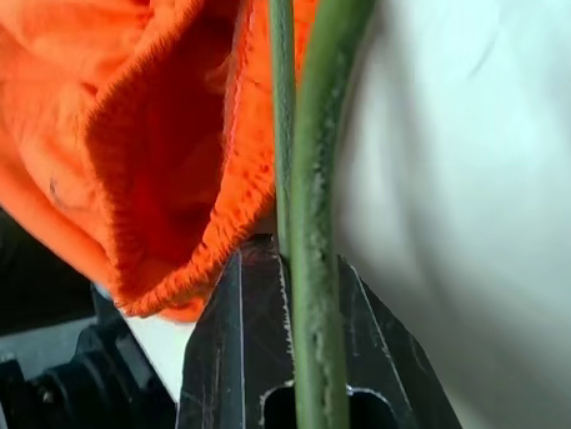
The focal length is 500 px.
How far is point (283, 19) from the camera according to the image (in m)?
0.076

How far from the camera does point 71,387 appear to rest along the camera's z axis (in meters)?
0.312

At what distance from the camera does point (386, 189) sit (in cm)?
9.5

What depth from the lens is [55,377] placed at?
0.316 m

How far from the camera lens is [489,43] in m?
0.080

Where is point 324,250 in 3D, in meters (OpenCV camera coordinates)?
(0.005, 0.005, 0.067)

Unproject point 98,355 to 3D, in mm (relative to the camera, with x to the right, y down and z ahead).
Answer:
(-132, 100, 338)

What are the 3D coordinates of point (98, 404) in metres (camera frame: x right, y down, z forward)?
(-0.122, 0.124, 0.312)

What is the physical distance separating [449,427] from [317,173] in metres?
0.035

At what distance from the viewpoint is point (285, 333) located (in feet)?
0.213

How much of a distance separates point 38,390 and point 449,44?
1.043 ft

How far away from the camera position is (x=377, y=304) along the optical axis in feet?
0.236

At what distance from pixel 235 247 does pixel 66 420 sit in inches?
11.14

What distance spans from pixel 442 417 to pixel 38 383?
0.316 m

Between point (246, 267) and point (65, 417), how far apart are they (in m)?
0.287

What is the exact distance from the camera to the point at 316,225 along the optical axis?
6.7 centimetres

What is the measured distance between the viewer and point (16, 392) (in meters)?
0.290
